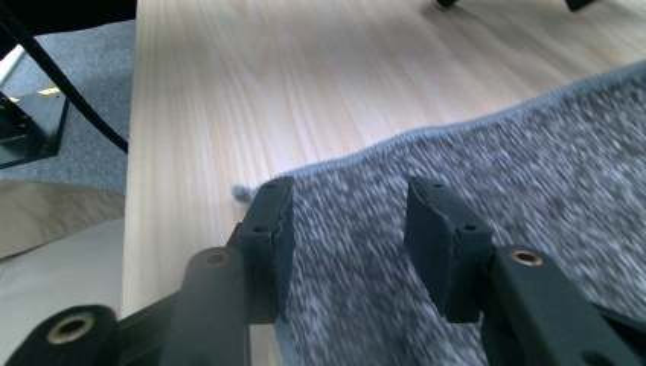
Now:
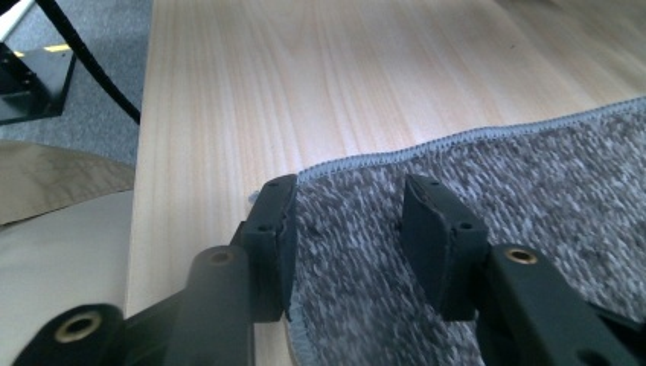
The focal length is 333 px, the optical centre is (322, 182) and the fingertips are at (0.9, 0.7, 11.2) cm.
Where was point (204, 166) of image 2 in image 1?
[185, 183]
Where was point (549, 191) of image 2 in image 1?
[478, 177]
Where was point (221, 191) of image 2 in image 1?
[200, 203]
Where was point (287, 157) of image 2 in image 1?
[256, 170]
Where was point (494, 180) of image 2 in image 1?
[431, 172]
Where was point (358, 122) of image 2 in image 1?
[317, 134]
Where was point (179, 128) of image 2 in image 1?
[162, 152]
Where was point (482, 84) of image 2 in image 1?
[424, 92]
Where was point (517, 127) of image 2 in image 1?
[452, 126]
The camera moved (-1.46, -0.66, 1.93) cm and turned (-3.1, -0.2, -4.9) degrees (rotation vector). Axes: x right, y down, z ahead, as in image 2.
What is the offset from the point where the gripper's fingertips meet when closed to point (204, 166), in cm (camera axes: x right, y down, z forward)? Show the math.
In image 1: (185, 183)
Lens distortion: small
With the camera's turn undone = (185, 183) rotated by (3.1, 0.2, 4.9) degrees = (187, 153)
Disparity in x = 187 - 204 = -17 px
Pixels from centre = 187 - 322 = -135 px
Depth = (focal length · move right - pixels from centre · move ahead) / disparity = (333 · (-1.46) - (-135) · 1.93) / (-17) = (-486.18 - (-260.55)) / (-17) = -225.63 / (-17) = 13.3 cm
Right of the camera = (x - centre x) · depth / focal length = (204 - 322) · 13.3 / 333 = -4.7 cm
Down from the camera = (y - centre y) · depth / focal length = (166 - 182) · 13.3 / 333 = -0.6 cm
From the fingertips = (right, down, depth) - fingertips = (-4.7, -0.6, 13.3) - (0.9, 0.7, 11.2) = (-5.6, -1.3, 2.1) cm
Between the fingers? no
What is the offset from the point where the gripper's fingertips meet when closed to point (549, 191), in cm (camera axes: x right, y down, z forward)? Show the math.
In image 1: (478, 177)
Lens distortion: small
With the camera's turn undone = (478, 177) rotated by (3.1, 0.2, 4.9) degrees = (480, 172)
Disparity in x = 480 - 549 = -69 px
Pixels from centre = 480 - 322 = 158 px
Depth = (focal length · move right - pixels from centre · move ahead) / disparity = (333 · (-1.46) - 158 · 1.93) / (-69) = (-486.18 - 304.94) / (-69) = -791.12 / (-69) = 11.5 cm
Right of the camera = (x - centre x) · depth / focal length = (549 - 322) · 11.5 / 333 = 7.8 cm
Down from the camera = (y - centre y) · depth / focal length = (191 - 182) · 11.5 / 333 = 0.3 cm
From the fingertips = (right, down, depth) - fingertips = (7.8, 0.3, 11.5) - (0.9, 0.7, 11.2) = (6.9, -0.4, 0.3) cm
Between the fingers? no
